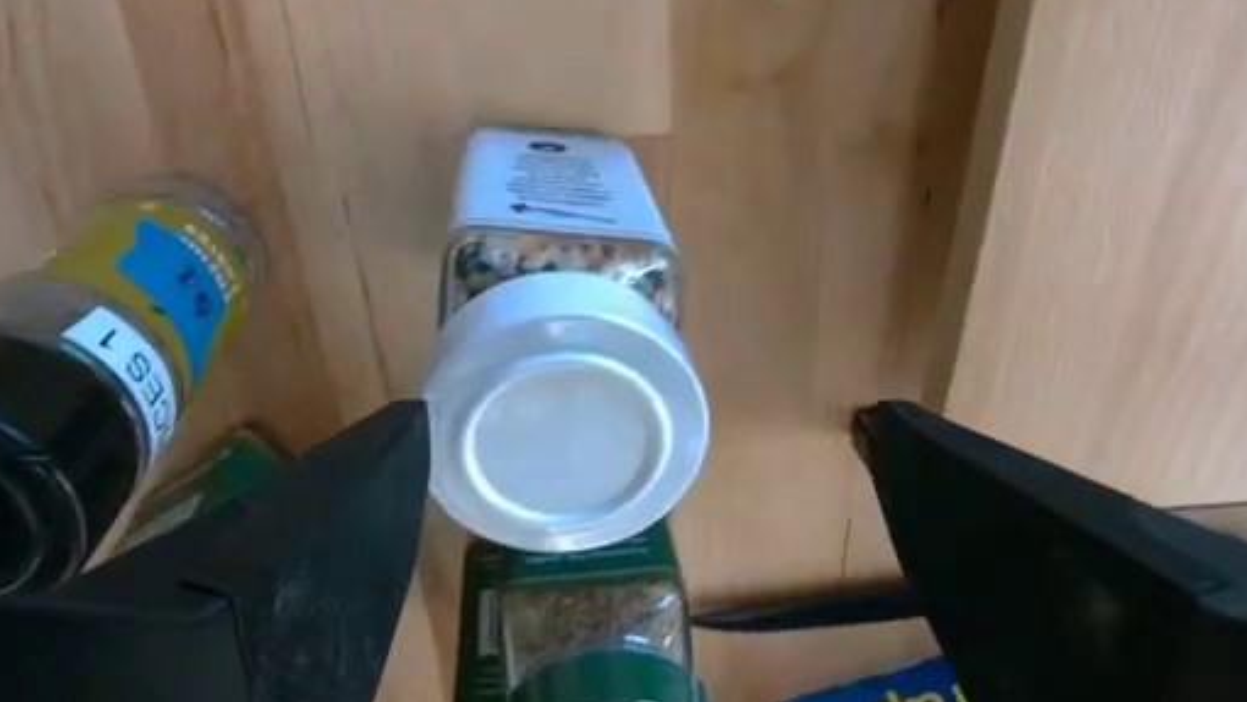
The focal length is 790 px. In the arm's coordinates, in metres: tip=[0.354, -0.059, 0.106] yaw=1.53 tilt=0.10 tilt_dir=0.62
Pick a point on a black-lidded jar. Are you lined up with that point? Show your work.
Black-lidded jar: at (3, 429)
Where the gripper would land: (646, 401)
Offset right in the image: about -0.099 m
Offset up in the image: about -0.007 m
Image right, in the arm's axes = (cos(yaw), sin(yaw)) = (cos(1.53), sin(1.53)) = (0.041, 0.999)
Image up, in the arm's axes = (-sin(yaw), cos(yaw)) = (-0.999, 0.041)
Move = offset right * image right + offset up * image up = -0.099 * (0.041, 0.999) + (-0.007) * (-0.999, 0.041) = (0.003, -0.099) m
Goal = tip + move = (0.354, -0.059) + (0.003, -0.099) = (0.357, -0.158) m
Distance to move = sqrt(0.003^2 + (-0.099)^2) = 0.099 m
Lined up (within 0.02 m)? 0.099 >= 0.02, so no
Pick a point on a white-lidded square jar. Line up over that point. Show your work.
White-lidded square jar: at (566, 421)
Where the gripper would land: (646, 401)
Offset right in the image: about -0.012 m
Offset up in the image: about -0.002 m
Image right, in the arm's axes = (cos(yaw), sin(yaw)) = (cos(1.53), sin(1.53)) = (0.041, 0.999)
Image up, in the arm's axes = (-sin(yaw), cos(yaw)) = (-0.999, 0.041)
Move = offset right * image right + offset up * image up = -0.012 * (0.041, 0.999) + (-0.002) * (-0.999, 0.041) = (0.002, -0.012) m
Goal = tip + move = (0.354, -0.059) + (0.002, -0.012) = (0.356, -0.071) m
Distance to move = sqrt(0.002^2 + (-0.012)^2) = 0.012 m
Lined up before the move (within 0.02 m)? 0.012 < 0.02, so yes
